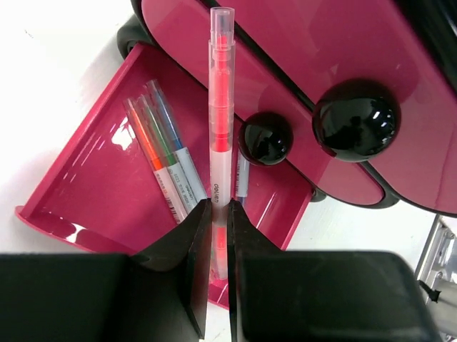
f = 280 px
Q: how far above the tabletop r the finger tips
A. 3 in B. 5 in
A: A
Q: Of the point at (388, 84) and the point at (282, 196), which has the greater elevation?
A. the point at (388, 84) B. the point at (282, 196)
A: A
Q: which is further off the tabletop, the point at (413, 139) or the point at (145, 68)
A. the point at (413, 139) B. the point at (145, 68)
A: A
